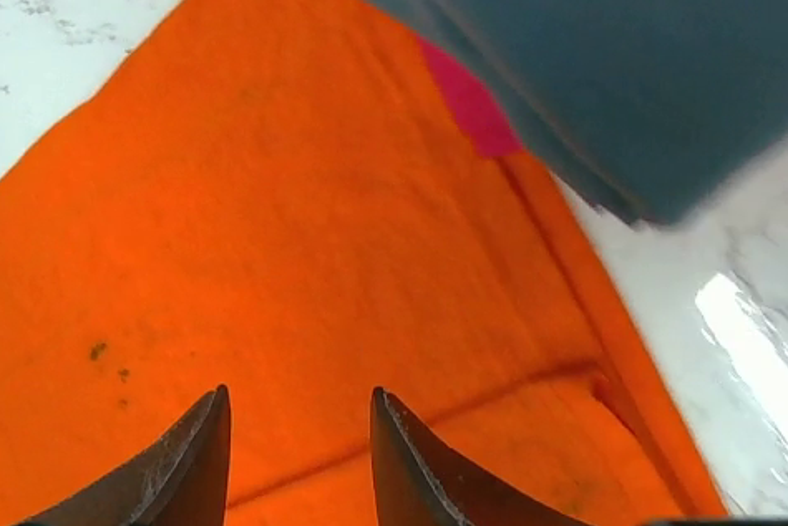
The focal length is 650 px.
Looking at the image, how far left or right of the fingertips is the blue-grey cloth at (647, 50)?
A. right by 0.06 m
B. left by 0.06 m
A

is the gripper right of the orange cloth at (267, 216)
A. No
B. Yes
B

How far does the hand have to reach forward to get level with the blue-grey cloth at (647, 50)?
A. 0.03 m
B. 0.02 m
A

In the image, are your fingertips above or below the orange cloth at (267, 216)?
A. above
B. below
B

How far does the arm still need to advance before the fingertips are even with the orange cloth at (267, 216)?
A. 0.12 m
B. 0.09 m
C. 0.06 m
A

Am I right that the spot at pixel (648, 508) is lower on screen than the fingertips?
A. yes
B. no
A

